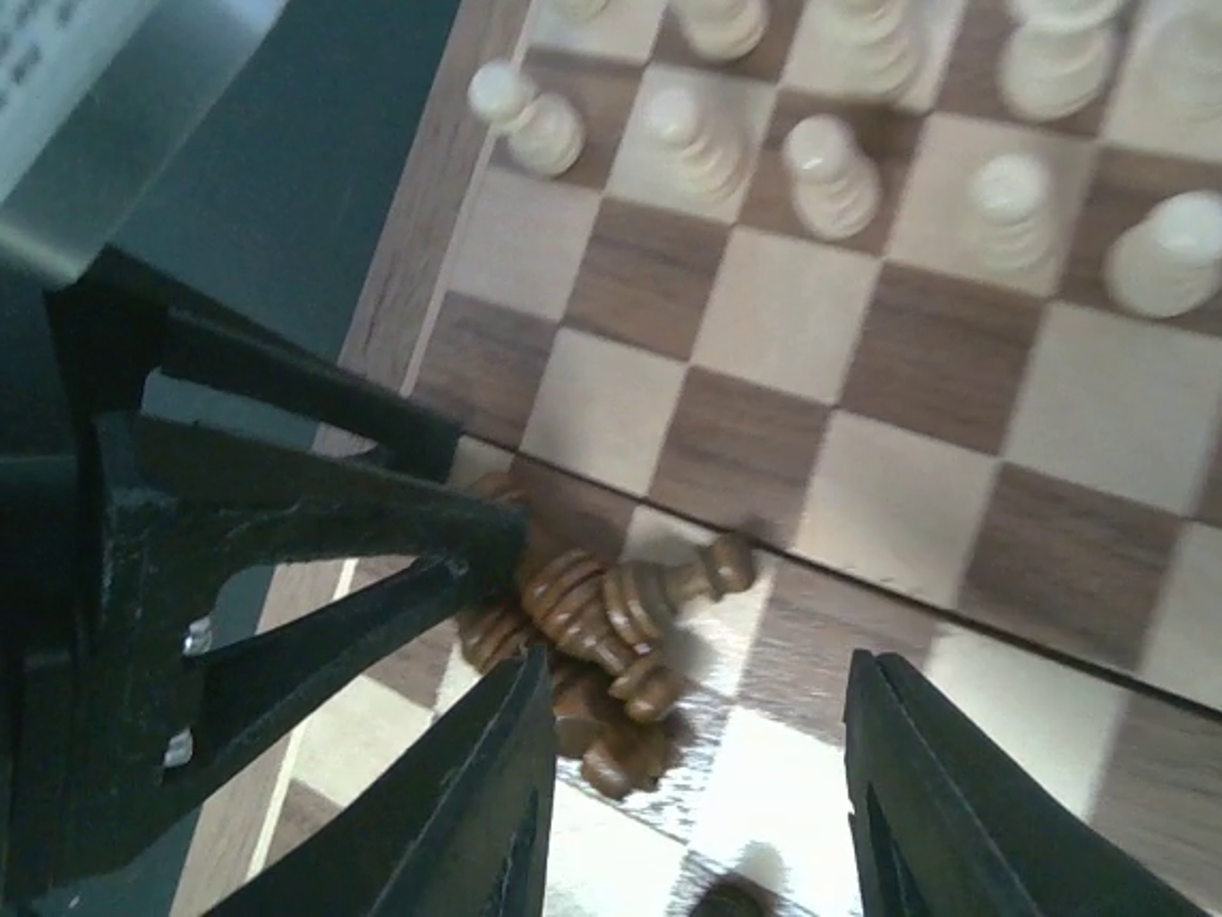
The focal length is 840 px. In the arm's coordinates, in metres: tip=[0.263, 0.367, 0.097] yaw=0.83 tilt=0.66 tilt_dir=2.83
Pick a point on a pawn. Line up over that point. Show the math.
Pawn: pixel (834, 178)
Spot straight below the gripper: (803, 629)
Error right in the image ~ 0.013 m
Error up in the image ~ 0.077 m
Image right, in the arm's axes = (cos(yaw), sin(yaw)) = (cos(0.83), sin(0.83)) = (0.675, 0.738)
Image up, in the arm's axes = (-sin(yaw), cos(yaw)) = (-0.738, 0.675)
Move = error right * image right + error up * image up = 0.013 * (0.675, 0.738) + 0.077 * (-0.738, 0.675) = (-0.048, 0.062) m
Target = tip + move = (0.263, 0.367) + (-0.048, 0.062) = (0.215, 0.429) m
Distance to move = sqrt((-0.048)**2 + 0.062**2) = 0.078 m
Lined up before the move (within 0.02 m)? 0.078 >= 0.02, so no
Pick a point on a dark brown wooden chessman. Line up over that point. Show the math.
Dark brown wooden chessman: pixel (605, 612)
Spot straight below the gripper: (803, 629)
Error right in the image ~ -0.034 m
Error up in the image ~ 0.003 m
Image right, in the arm's axes = (cos(yaw), sin(yaw)) = (cos(0.83), sin(0.83)) = (0.675, 0.738)
Image up, in the arm's axes = (-sin(yaw), cos(yaw)) = (-0.738, 0.675)
Move = error right * image right + error up * image up = -0.034 * (0.675, 0.738) + 0.003 * (-0.738, 0.675) = (-0.025, -0.023) m
Target = tip + move = (0.263, 0.367) + (-0.025, -0.023) = (0.238, 0.344) m
Distance to move = sqrt((-0.025)**2 + (-0.023)**2) = 0.034 m
Lined up before the move (within 0.02 m)? 0.034 >= 0.02, so no
